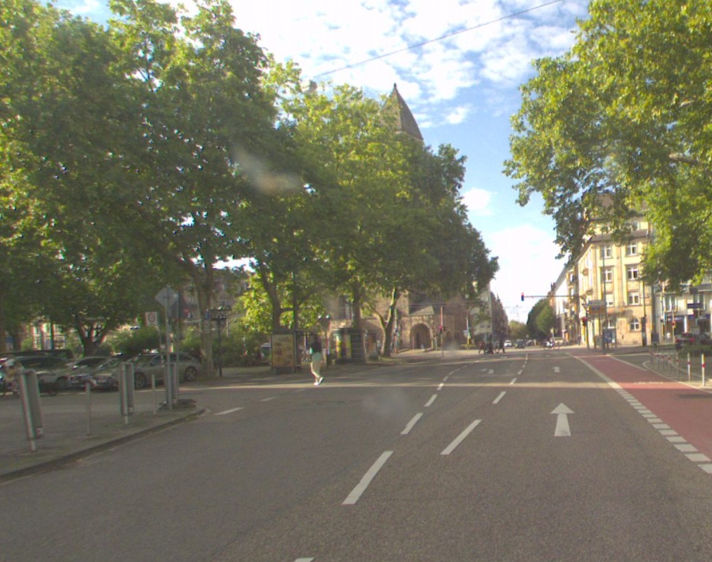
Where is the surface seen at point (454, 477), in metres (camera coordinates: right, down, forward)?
(1.06, 2.08, 7.04)

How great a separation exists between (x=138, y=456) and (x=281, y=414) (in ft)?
16.2

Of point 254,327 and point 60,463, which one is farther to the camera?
point 254,327

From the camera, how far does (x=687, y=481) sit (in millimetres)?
5924

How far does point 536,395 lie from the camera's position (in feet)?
54.0

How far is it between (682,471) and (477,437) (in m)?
3.67

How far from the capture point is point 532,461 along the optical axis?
24.9ft

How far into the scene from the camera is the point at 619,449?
26.3 feet

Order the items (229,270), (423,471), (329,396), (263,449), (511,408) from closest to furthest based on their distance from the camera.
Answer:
(423,471), (263,449), (511,408), (329,396), (229,270)

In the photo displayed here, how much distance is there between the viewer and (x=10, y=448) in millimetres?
12137

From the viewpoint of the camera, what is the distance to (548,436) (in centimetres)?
945

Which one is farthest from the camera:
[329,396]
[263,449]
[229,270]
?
[229,270]

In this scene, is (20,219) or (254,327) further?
(254,327)

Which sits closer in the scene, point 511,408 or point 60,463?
point 60,463

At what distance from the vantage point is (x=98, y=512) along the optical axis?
690cm

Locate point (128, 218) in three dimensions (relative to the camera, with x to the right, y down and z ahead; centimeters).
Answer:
(-824, -230, 3041)

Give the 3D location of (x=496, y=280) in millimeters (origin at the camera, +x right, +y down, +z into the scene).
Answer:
(14290, -163, 66648)

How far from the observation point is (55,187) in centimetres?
2784

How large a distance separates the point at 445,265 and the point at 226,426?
147 feet

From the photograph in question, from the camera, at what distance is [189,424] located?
48.0ft

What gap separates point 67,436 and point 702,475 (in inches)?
429

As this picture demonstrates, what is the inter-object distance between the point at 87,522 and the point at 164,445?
204 inches

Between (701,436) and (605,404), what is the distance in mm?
4720
